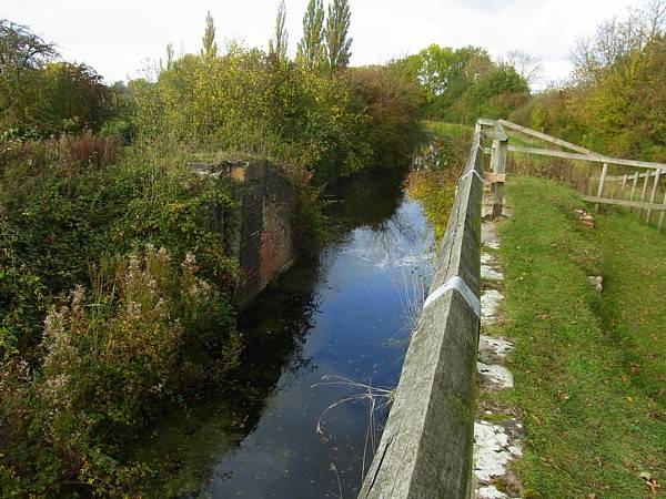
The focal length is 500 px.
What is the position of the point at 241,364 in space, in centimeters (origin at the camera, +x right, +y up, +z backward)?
(-143, -179, -775)

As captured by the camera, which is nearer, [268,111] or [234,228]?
[234,228]

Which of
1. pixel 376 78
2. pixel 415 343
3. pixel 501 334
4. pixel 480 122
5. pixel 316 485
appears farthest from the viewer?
pixel 376 78

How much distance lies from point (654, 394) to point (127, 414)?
5.16 meters

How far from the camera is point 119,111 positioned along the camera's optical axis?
47.6 feet

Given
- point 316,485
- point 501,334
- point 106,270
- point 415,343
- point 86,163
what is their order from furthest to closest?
1. point 86,163
2. point 106,270
3. point 316,485
4. point 501,334
5. point 415,343

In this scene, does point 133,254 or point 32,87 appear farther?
point 32,87

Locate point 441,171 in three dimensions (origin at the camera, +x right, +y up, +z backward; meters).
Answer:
(3.76, 2.72, -17.28)

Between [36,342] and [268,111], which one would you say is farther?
[268,111]

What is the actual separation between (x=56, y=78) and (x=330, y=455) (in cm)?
1136

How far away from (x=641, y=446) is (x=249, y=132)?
11.6 m

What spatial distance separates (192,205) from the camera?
782cm

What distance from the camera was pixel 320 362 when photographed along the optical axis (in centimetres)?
791

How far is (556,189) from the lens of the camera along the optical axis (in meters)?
12.1

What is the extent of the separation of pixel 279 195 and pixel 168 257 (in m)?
4.68

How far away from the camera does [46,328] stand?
4.96m

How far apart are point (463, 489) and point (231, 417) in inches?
235

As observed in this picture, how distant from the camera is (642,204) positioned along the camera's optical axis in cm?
1155

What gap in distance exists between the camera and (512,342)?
13.4ft

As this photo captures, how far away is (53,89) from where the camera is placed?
1189cm

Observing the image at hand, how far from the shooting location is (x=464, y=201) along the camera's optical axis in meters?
2.98

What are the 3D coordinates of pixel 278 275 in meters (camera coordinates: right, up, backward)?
(-1.27, -0.60, -11.45)

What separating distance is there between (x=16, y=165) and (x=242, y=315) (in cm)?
437
